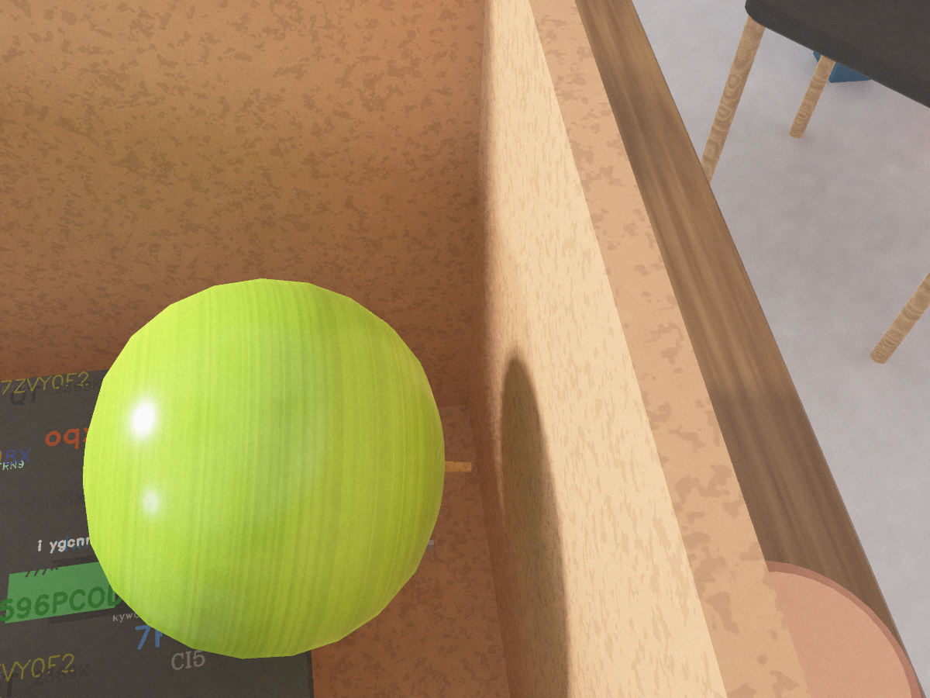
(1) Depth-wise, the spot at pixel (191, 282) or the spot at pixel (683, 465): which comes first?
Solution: the spot at pixel (683, 465)
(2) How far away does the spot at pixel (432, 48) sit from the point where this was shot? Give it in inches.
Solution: 8.3 inches
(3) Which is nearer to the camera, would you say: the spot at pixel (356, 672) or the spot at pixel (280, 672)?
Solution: the spot at pixel (280, 672)
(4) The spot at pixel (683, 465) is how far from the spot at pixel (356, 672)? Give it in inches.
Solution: 8.9 inches
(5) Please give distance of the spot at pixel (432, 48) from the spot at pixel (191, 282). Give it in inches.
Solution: 4.5 inches
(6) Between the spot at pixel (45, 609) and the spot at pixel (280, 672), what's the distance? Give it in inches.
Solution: 2.5 inches
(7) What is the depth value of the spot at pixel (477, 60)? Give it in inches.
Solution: 8.5 inches
